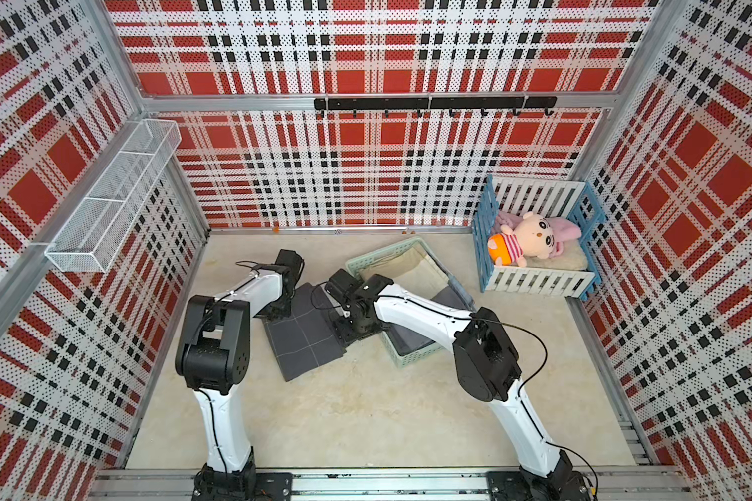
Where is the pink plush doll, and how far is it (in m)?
(520, 237), 0.987 m
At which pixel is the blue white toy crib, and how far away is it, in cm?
(577, 199), 111.3 cm
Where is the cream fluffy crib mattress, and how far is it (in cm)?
(572, 255), 104.9 cm
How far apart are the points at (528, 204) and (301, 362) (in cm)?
83.5
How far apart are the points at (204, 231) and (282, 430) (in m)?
0.738
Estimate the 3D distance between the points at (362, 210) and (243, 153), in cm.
42.0
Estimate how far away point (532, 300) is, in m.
1.060
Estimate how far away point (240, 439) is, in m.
0.641
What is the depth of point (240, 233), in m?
1.283
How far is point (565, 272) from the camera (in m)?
1.004
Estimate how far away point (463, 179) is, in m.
1.152
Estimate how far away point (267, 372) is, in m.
0.924
